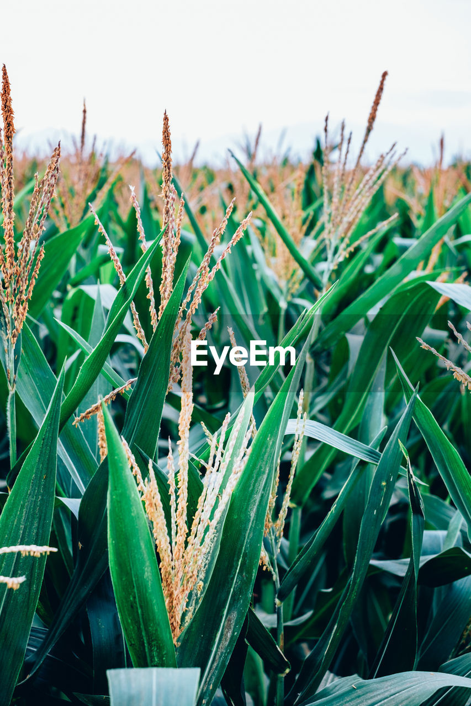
Guess how far the spot at pixel x=467, y=603 is from the lens. A rough figure will do.
124 cm
I'm wondering how far the pollen-covered tassel at x=183, y=459 is from the green corn leaf at x=135, y=564. A rough figure will do.
13 cm
distance from camera to the green corn leaf at x=135, y=564? A rough figure will do.
87 cm
The pollen-covered tassel at x=183, y=459 is how far from the camera? A rough figure will do.
90 cm
i need the depth for the spot at pixel x=17, y=297
A rough figure will do.
102 cm
What's the distance from my viewpoint to the spot at pixel x=255, y=504? A rough figure will do.
95 cm
how far is the spot at pixel x=17, y=297 from the spot at pixel x=255, y=504 in real life
A rough figure will do.
42 cm
